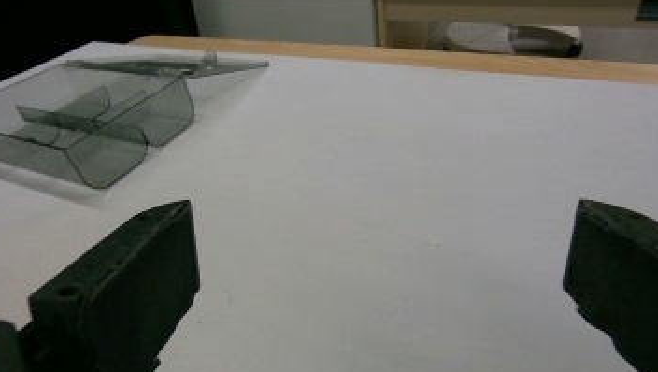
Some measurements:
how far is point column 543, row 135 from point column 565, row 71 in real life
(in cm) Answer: around 15.0 centimeters
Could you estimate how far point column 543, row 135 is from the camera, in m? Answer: around 0.299 meters
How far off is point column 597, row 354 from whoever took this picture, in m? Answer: around 0.169 meters
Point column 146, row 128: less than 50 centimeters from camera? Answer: yes
